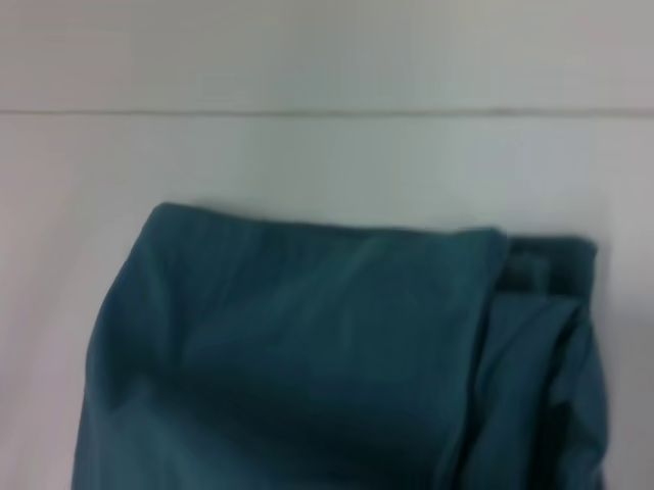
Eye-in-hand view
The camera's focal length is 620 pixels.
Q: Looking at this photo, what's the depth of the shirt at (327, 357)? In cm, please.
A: Maybe 33.6 centimetres.
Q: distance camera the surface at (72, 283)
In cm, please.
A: The camera is 43.8 centimetres from the surface at (72, 283).
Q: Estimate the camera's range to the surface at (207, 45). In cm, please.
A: 49.0 centimetres.
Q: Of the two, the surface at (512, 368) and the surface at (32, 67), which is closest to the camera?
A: The surface at (512, 368) sits closer.
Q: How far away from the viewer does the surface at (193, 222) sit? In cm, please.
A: Depth: 41.0 centimetres.
